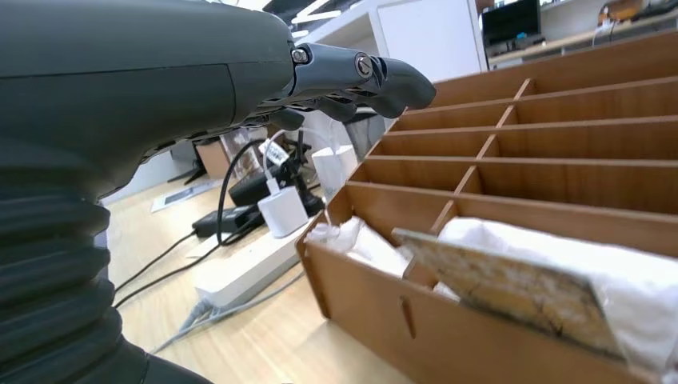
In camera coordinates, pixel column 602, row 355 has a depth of 9.6 cm.
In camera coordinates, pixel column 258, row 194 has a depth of 58.5 cm.
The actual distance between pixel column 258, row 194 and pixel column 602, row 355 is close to 53.6 cm.
